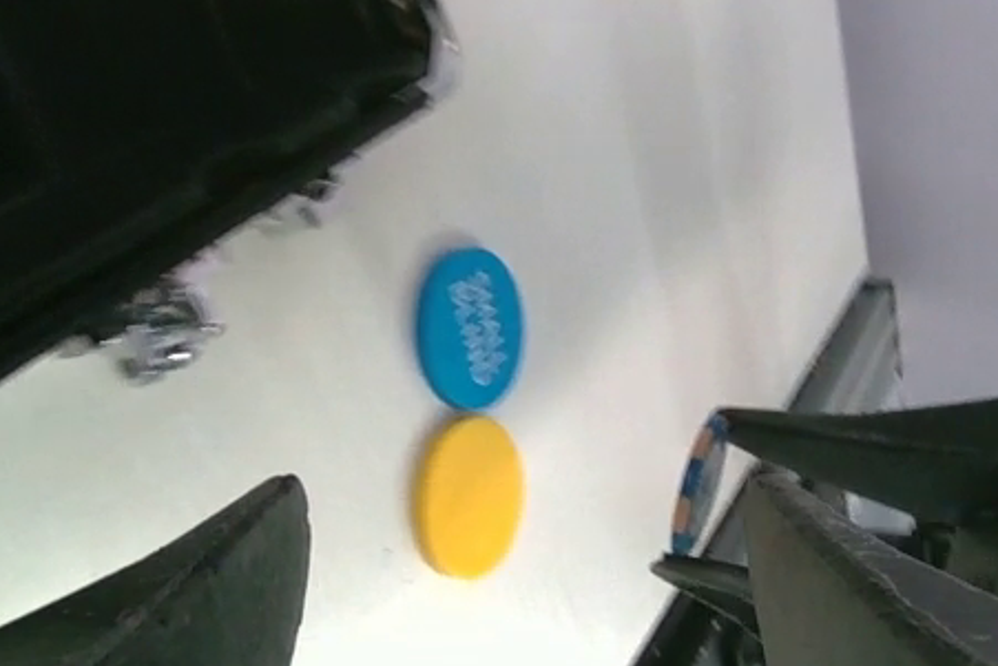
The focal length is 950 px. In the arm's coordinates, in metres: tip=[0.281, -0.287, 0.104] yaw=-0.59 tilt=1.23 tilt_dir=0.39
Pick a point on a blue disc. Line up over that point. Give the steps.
Blue disc: at (470, 319)
Spot straight below the gripper: (142, 469)
Error right in the picture ≈ 0.106 m
Error up in the picture ≈ 0.039 m
Picture right, in the arm's axes = (cos(yaw), sin(yaw)) = (cos(-0.59), sin(-0.59)) = (0.831, -0.556)
Picture up, in the arm's axes = (-sin(yaw), cos(yaw)) = (0.556, 0.831)
Move = error right × picture right + error up × picture up = 0.106 × (0.831, -0.556) + 0.039 × (0.556, 0.831) = (0.110, -0.027) m
Target = tip + move = (0.281, -0.287) + (0.110, -0.027) = (0.391, -0.314) m
Length of the move = √(0.110² + (-0.027)²) = 0.113 m
Lined up before the move (within 0.02 m)? 0.113 ≥ 0.02, so no
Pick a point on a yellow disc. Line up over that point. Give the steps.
Yellow disc: at (470, 485)
Spot straight below the gripper: (142, 469)
Error right in the picture ≈ 0.109 m
Error up in the picture ≈ -0.012 m
Picture right, in the arm's axes = (cos(yaw), sin(yaw)) = (cos(-0.59), sin(-0.59)) = (0.831, -0.556)
Picture up, in the arm's axes = (-sin(yaw), cos(yaw)) = (0.556, 0.831)
Move = error right × picture right + error up × picture up = 0.109 × (0.831, -0.556) + (-0.012) × (0.556, 0.831) = (0.084, -0.071) m
Target = tip + move = (0.281, -0.287) + (0.084, -0.071) = (0.365, -0.358) m
Length of the move = √(0.084² + (-0.071)²) = 0.110 m
Lined up before the move (within 0.02 m)? 0.110 ≥ 0.02, so no
